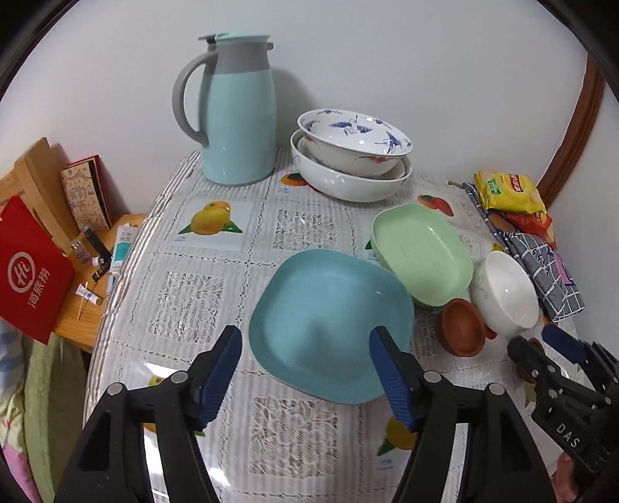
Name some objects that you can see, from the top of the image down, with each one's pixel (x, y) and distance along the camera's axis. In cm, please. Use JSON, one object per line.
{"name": "light blue thermos jug", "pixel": [235, 134], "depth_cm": 28.0}
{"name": "white bowl", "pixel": [357, 144], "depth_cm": 38.1}
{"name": "white bowl", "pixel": [399, 170], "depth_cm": 32.8}
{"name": "white bowl", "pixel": [334, 183], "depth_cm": 29.2}
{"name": "green plate", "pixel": [413, 241], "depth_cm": 31.1}
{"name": "blue plate", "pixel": [310, 328], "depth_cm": 22.5}

